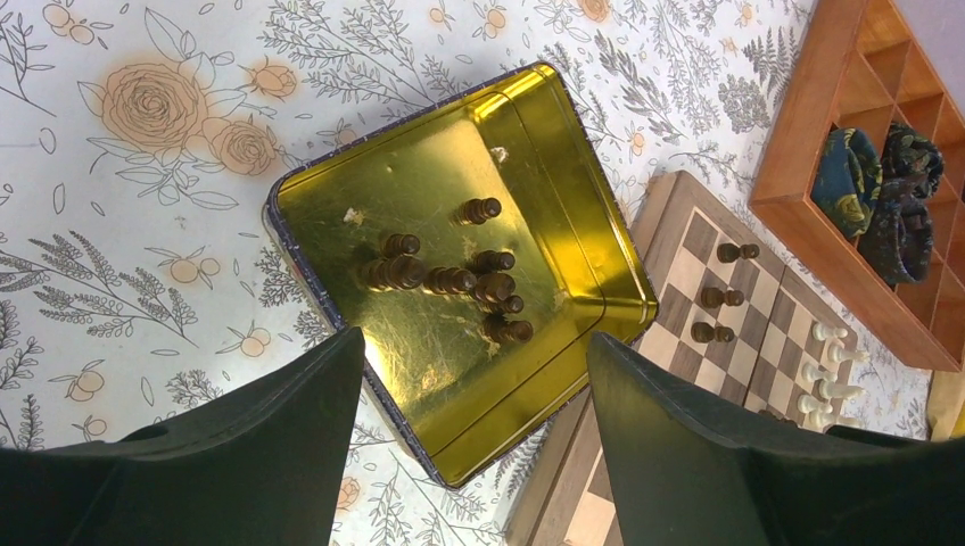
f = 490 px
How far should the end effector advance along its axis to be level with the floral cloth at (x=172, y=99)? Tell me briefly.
Around 13cm to go.
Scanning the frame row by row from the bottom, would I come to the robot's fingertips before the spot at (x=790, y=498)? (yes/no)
No.
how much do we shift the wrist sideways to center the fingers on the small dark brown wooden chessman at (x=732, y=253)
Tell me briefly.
My estimate is 19cm to the right.
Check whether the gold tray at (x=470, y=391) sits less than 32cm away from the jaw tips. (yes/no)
Yes
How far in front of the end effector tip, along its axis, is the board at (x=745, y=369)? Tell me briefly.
11cm.
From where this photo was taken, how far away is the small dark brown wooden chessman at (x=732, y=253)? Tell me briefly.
Approximately 37cm.
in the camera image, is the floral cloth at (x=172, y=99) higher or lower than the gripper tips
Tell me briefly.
The floral cloth at (x=172, y=99) is higher in the camera image.
